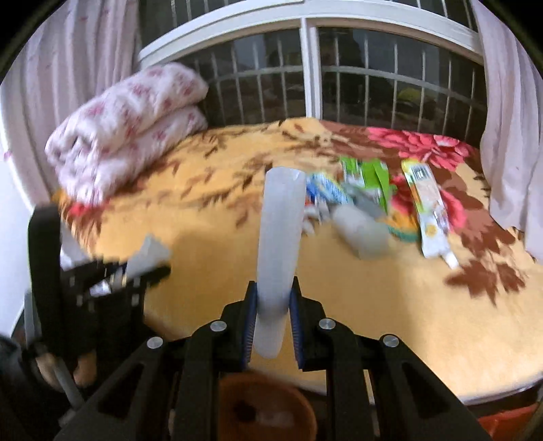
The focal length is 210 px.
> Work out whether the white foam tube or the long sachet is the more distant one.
long sachet
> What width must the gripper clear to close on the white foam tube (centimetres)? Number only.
2.0
